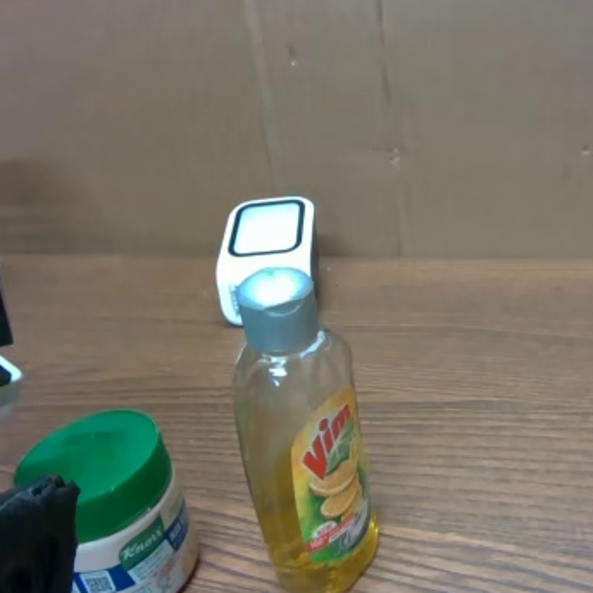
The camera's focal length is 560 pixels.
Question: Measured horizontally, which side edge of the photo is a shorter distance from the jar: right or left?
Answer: left

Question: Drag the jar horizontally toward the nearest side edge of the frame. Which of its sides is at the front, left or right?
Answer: left

